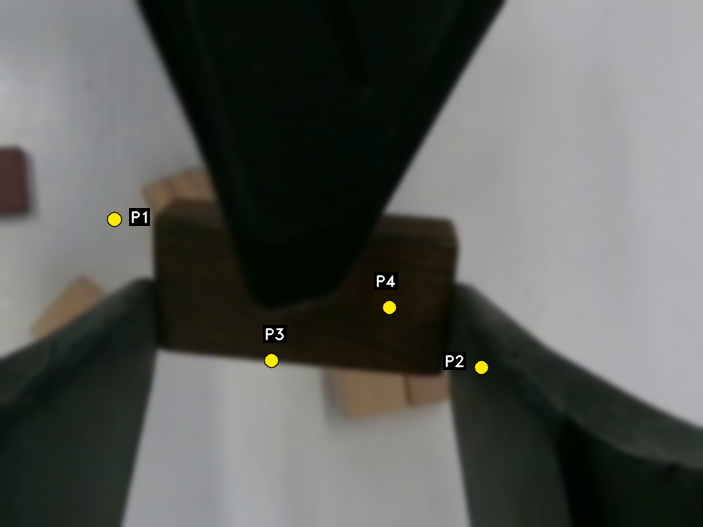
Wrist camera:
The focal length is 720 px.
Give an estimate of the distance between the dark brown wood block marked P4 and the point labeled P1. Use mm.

Looks like 232mm.

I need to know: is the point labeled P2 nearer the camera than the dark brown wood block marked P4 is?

Yes.

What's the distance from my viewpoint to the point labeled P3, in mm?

About 148mm.

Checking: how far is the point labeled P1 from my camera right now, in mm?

I'd say 337mm.

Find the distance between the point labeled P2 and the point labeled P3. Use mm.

I'd say 50mm.

